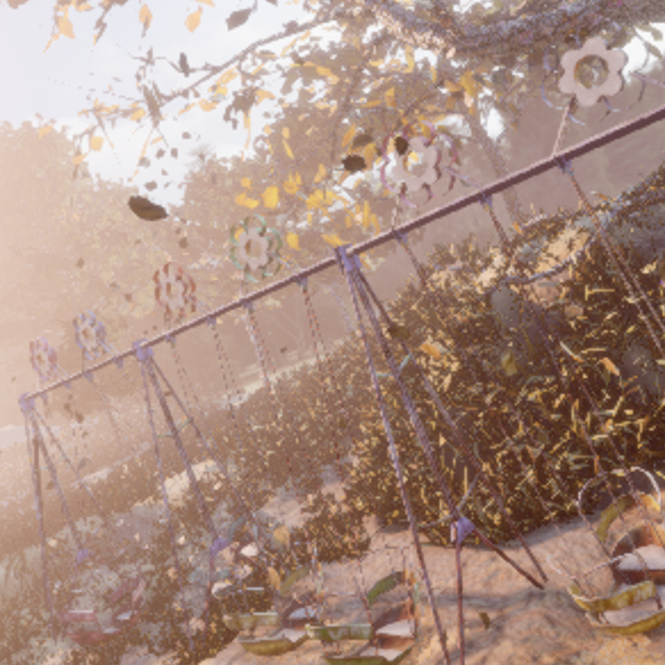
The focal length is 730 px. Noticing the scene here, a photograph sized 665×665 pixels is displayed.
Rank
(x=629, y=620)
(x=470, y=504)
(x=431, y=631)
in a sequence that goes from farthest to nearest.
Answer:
(x=470, y=504), (x=431, y=631), (x=629, y=620)

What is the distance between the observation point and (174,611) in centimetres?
1776

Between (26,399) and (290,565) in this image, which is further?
(26,399)

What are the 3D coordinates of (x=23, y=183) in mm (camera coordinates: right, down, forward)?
(-24479, -11787, 53734)

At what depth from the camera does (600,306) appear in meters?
17.2

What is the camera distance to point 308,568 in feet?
49.6

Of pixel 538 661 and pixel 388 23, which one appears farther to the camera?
pixel 388 23

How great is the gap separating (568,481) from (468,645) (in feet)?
13.5

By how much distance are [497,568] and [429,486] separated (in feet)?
9.03

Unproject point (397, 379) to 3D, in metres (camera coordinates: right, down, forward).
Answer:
(0.89, 0.66, 11.49)

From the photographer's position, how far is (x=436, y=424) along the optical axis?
18.4 metres

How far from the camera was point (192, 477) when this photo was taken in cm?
1548

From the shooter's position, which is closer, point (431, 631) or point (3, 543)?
point (431, 631)

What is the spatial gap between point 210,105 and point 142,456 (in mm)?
18970

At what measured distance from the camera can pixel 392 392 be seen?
68.7 feet

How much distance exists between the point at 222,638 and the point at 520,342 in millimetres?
9088

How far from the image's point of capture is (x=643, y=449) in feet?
47.8

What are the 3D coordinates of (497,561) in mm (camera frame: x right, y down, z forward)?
(2850, 4085, 14360)

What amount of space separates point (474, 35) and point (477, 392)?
9816 mm

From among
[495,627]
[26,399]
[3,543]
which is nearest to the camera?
[495,627]

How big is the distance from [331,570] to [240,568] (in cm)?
268

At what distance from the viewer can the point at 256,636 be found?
14.1 metres

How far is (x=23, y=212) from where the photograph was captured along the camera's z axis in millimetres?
55535
